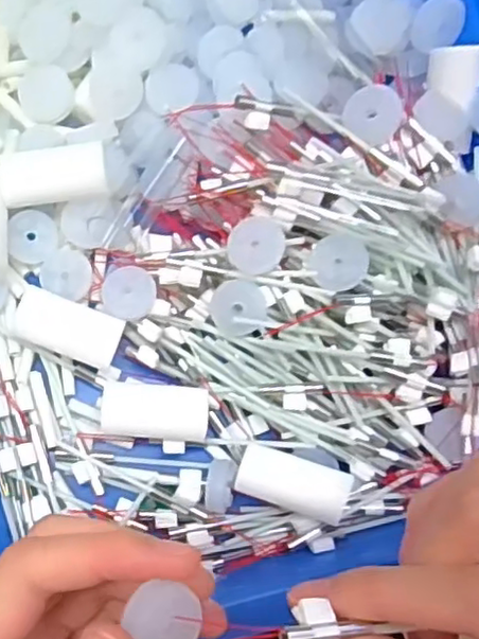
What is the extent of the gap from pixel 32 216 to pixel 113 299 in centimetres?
4.7

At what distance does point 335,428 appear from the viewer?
26.7 centimetres

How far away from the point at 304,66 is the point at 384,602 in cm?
21.4

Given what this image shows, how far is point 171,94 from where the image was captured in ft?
0.937

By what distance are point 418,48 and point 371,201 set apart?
3.11 inches

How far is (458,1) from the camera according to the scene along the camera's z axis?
0.307 meters

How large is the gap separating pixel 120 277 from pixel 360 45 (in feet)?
0.427

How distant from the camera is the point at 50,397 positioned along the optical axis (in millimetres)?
256

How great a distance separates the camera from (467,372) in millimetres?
269

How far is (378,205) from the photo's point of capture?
275 mm

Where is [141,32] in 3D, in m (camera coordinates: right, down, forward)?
(-0.040, -0.107, 0.273)

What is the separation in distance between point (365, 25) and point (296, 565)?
21.0 cm

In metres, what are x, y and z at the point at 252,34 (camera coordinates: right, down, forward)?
(0.001, -0.112, 0.298)

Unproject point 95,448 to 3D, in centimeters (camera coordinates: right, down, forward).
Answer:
(-5.8, 5.2, 25.7)

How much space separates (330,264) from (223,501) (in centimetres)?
9.7

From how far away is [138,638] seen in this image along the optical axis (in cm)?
14.0

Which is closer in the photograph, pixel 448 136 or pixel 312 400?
pixel 312 400

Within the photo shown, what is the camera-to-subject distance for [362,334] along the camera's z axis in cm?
27.5

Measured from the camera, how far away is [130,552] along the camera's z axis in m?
0.148

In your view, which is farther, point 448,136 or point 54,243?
point 448,136
